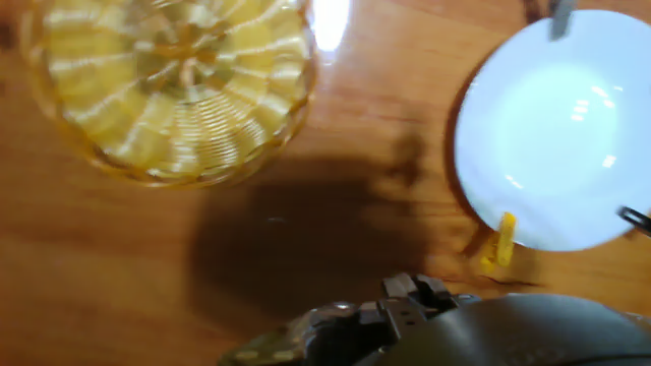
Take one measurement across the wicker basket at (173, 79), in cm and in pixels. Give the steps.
Physical size ≈ 20.6 cm
Edge pixels: (34, 93), (310, 93)
Apparent size = 310 − 34 = 276 px
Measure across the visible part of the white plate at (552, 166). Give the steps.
Physical size ≈ 19.2 cm
Edge pixels: (552, 42), (552, 250)
Apparent size = 250 − 42 = 208 px
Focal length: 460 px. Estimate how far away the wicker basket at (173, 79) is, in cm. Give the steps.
Depth = focal length × physical size ÷ apparent size = 460 × 20.6 ÷ 276 = 34.3 cm
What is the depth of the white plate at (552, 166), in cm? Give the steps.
Depth = focal length × physical size ÷ apparent size = 460 × 19.2 ÷ 208 = 42.5 cm
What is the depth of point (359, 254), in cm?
43.9
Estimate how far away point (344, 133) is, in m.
0.412
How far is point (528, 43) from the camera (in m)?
0.409
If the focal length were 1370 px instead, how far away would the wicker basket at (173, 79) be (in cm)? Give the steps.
Depth = focal length × physical size ÷ apparent size = 1370 × 20.6 ÷ 276 = 102.3 cm
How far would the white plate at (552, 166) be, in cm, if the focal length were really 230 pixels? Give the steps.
Depth = focal length × physical size ÷ apparent size = 230 × 19.2 ÷ 208 = 21.2 cm
